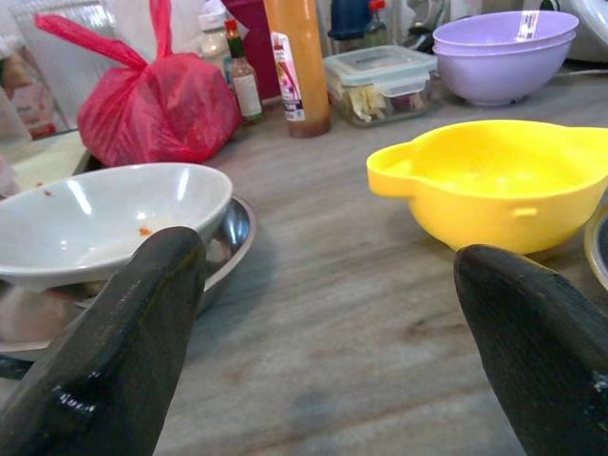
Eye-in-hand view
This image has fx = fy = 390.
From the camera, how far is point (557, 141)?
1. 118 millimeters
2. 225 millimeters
2

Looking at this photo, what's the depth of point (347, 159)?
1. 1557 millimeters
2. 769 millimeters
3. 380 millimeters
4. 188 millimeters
3

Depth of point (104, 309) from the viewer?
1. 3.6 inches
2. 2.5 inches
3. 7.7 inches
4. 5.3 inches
2

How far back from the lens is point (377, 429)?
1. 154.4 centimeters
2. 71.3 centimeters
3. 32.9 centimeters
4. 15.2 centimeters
4

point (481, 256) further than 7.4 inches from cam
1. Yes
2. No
2

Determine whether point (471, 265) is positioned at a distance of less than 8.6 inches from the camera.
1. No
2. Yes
2

